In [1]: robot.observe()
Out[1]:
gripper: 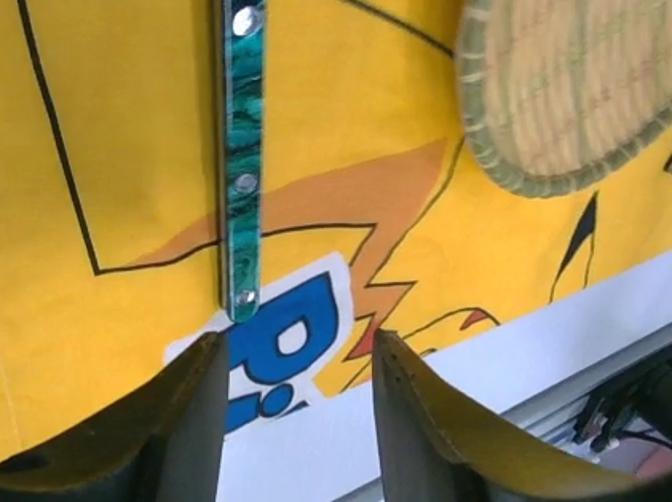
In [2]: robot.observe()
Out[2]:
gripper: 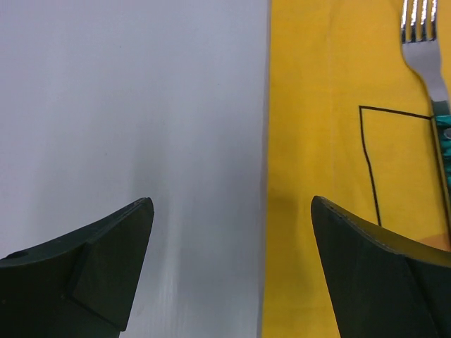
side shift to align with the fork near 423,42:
Right: 13 cm
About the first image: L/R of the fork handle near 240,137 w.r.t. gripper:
Left
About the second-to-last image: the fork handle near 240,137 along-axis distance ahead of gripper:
5 cm
